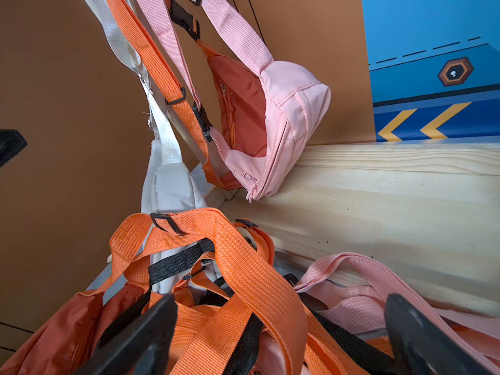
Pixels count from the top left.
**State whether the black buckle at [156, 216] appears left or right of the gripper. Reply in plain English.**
Pretty sure it's left.

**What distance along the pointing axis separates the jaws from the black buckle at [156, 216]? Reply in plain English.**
The black buckle at [156, 216]: 15.3 centimeters.

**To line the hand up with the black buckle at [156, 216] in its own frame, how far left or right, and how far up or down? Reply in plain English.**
Move the gripper 15.5 centimeters to the left and 6.0 centimeters down.

